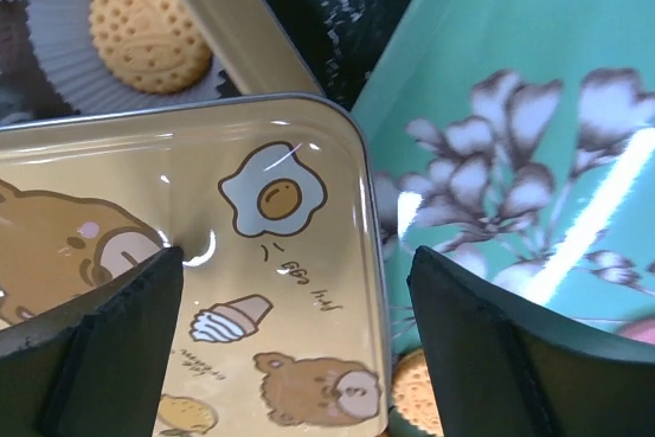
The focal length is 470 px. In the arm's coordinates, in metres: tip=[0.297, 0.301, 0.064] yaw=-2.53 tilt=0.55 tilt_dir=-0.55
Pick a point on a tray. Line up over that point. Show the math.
Tray: pixel (39, 212)
Going straight down, the gripper lands at: (293, 254)
Offset right in the image ≈ -0.072 m
Offset up in the image ≈ 0.018 m
Image right, in the arm's axes = (cos(yaw), sin(yaw)) = (cos(-2.53), sin(-2.53)) = (-0.819, -0.574)
Image up, in the arm's axes = (-sin(yaw), cos(yaw)) = (0.574, -0.819)
Move = offset right × image right + offset up × image up = -0.072 × (-0.819, -0.574) + 0.018 × (0.574, -0.819) = (0.069, 0.027) m
New position = tip + move = (0.297, 0.301) + (0.069, 0.027) = (0.366, 0.328) m
Distance to move = √(0.069² + 0.027²) = 0.074 m
Lined up already (within 0.02 m)? 0.074 ≥ 0.02, so no
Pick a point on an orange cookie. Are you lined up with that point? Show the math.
Orange cookie: pixel (413, 397)
Going straight down, the gripper lands at: (293, 254)
Offset right in the image ≈ 0.045 m
Offset up in the image ≈ -0.088 m
Image right, in the arm's axes = (cos(yaw), sin(yaw)) = (cos(-2.53), sin(-2.53)) = (-0.819, -0.574)
Image up, in the arm's axes = (-sin(yaw), cos(yaw)) = (0.574, -0.819)
Move = offset right × image right + offset up × image up = 0.045 × (-0.819, -0.574) + (-0.088) × (0.574, -0.819) = (-0.087, 0.046) m
New position = tip + move = (0.297, 0.301) + (-0.087, 0.046) = (0.210, 0.347) m
Distance to move = √((-0.087)² + 0.046²) = 0.098 m
Lined up (within 0.02 m)? 0.098 ≥ 0.02, so no
